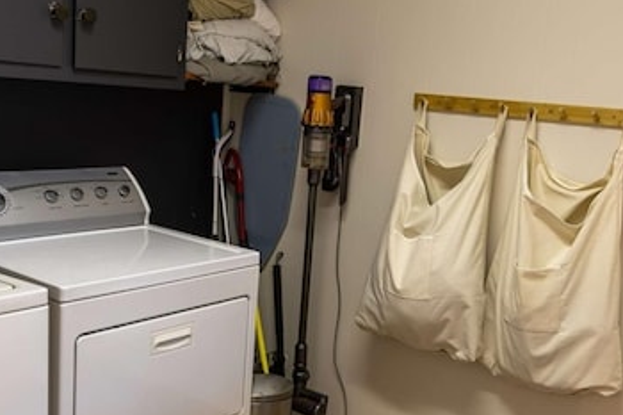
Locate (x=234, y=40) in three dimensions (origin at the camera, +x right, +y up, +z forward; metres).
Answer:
(-0.26, 0.57, 2.63)

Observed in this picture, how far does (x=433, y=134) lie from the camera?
2.53 m

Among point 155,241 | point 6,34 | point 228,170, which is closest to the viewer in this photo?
point 6,34

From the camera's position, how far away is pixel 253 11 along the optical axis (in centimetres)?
273

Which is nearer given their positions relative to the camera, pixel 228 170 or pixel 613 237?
pixel 613 237

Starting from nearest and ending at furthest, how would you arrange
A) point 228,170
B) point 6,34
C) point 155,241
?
point 6,34, point 155,241, point 228,170

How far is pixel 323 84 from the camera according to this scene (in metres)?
2.59

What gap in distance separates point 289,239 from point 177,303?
935 mm

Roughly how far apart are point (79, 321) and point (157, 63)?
35.8 inches

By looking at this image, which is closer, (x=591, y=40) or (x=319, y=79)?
(x=591, y=40)

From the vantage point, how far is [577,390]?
216 centimetres

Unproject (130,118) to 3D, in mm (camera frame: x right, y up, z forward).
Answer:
(-624, 307, 2703)

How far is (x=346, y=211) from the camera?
109 inches

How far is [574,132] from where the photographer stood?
222 cm

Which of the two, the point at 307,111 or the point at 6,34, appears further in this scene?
the point at 307,111

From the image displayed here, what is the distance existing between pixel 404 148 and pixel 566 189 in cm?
61

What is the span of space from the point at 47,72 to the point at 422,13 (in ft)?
3.87

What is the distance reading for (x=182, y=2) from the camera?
243cm

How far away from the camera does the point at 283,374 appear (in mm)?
2988

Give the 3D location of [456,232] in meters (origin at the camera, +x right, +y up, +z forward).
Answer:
(0.44, -0.08, 2.32)

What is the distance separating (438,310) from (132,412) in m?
0.95

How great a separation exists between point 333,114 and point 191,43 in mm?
527

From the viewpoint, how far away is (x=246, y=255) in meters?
2.28
